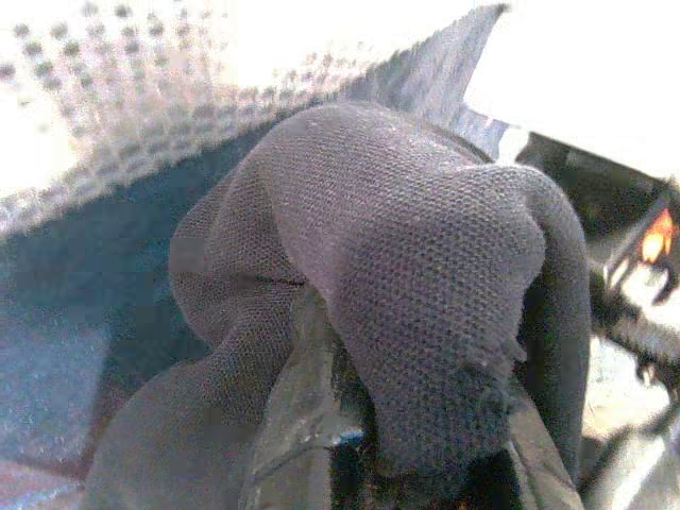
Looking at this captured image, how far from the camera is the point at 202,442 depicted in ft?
0.35

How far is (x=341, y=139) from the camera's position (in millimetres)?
75

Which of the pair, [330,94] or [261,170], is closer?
[261,170]

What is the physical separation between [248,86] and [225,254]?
63mm

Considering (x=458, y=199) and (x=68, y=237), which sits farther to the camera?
(x=68, y=237)

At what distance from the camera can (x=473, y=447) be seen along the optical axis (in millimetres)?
55

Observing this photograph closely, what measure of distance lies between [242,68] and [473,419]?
11.9cm

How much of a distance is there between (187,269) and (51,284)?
7.1cm

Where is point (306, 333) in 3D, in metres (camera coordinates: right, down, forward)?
(-0.006, 0.013, 0.075)

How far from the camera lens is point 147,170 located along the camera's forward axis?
0.14 metres

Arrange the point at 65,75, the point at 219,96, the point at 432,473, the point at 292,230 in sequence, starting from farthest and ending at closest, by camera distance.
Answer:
the point at 219,96
the point at 65,75
the point at 292,230
the point at 432,473

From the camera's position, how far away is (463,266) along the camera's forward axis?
55mm

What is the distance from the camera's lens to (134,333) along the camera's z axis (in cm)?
21.0

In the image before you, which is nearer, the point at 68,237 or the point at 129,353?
the point at 68,237

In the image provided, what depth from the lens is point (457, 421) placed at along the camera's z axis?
5.4 cm

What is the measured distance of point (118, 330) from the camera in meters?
0.20

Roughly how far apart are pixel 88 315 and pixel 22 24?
0.405 ft

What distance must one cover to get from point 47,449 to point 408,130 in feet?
0.84

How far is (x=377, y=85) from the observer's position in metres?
0.21

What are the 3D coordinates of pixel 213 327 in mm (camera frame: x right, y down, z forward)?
(-35, 20, 117)

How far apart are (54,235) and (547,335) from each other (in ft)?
0.47

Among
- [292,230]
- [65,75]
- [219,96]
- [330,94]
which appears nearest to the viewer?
[292,230]

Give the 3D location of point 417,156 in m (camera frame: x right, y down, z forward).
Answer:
(0.011, -0.015, 0.067)
